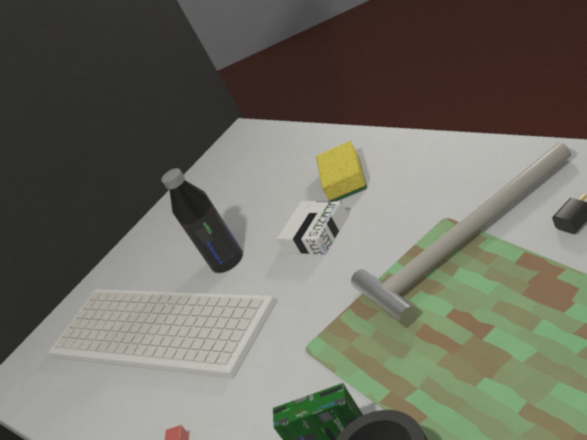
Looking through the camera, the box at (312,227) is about 4 feet away.
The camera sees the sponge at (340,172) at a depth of 4 feet.
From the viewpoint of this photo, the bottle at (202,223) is 4 feet away.
